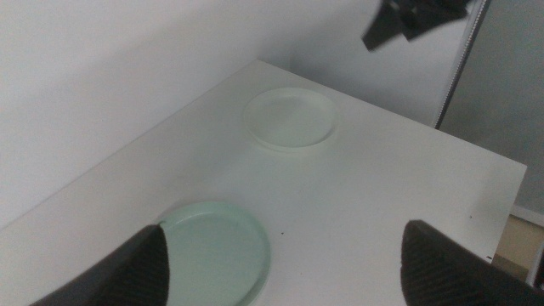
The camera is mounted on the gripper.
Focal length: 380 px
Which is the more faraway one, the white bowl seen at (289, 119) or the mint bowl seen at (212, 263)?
the white bowl
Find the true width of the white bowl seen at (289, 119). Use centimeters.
18.6 cm
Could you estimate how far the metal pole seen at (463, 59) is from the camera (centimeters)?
79.8 cm
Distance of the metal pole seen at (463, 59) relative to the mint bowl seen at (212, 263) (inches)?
25.3 in
